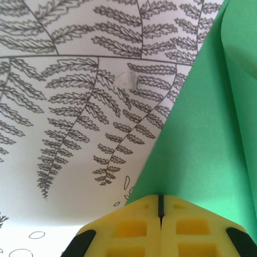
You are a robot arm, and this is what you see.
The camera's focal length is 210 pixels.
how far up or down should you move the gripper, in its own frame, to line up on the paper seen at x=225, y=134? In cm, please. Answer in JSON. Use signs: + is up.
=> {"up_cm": 3.4}
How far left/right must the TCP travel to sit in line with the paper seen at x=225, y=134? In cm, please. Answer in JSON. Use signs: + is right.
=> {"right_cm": 2.5}
